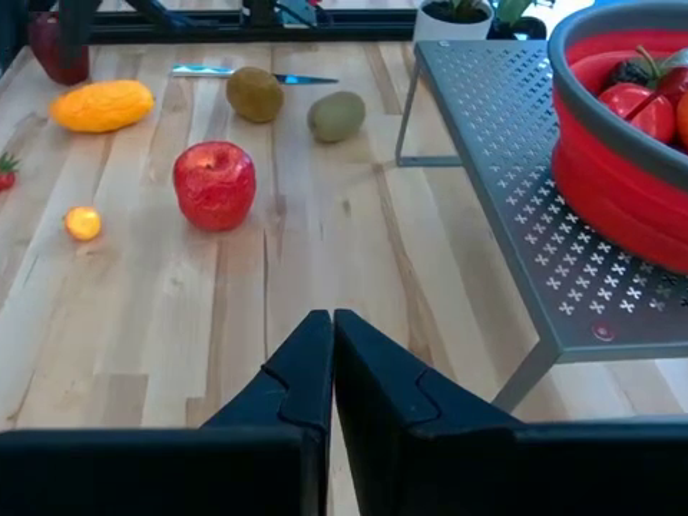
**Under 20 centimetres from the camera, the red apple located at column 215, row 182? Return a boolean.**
false

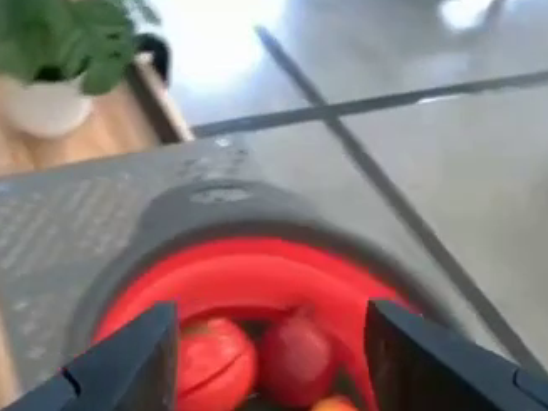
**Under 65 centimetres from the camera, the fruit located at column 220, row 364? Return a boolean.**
true

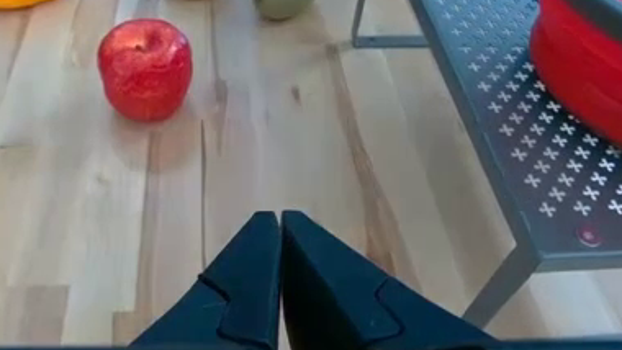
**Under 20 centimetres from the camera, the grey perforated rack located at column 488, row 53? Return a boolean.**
false

